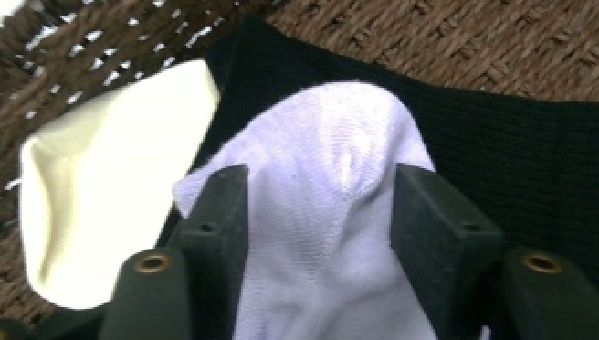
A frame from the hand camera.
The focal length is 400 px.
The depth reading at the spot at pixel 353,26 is 15.6 cm.
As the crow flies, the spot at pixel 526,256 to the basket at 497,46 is 10.3 cm.
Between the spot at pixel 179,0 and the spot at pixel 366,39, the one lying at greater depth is the spot at pixel 366,39.
